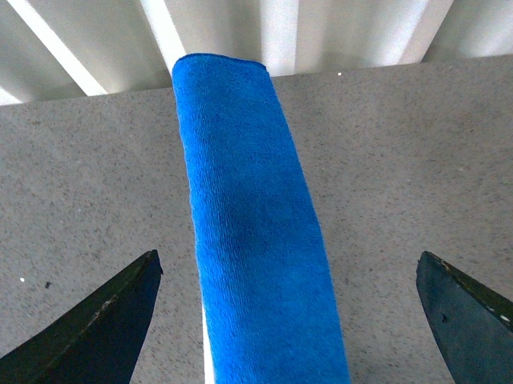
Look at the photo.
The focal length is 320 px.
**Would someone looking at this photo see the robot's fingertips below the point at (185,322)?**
No.

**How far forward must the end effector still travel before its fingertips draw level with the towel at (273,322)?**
The towel at (273,322): 5.9 cm.

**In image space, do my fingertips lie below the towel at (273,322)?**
No.

